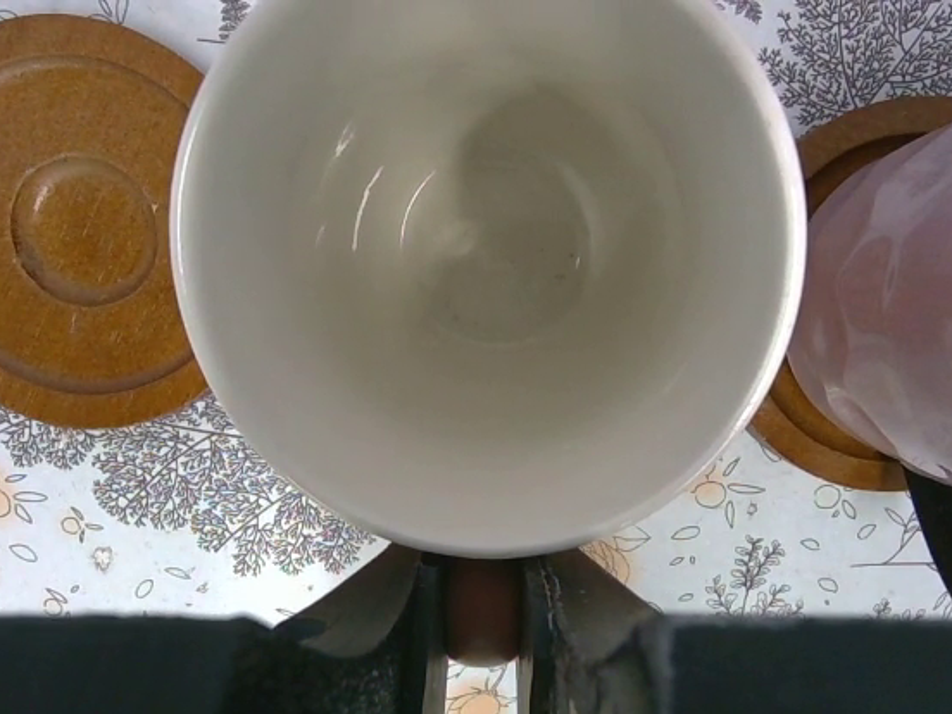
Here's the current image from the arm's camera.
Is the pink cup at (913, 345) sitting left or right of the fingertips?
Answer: Right
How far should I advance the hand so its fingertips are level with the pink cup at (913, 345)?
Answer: 0.010 meters
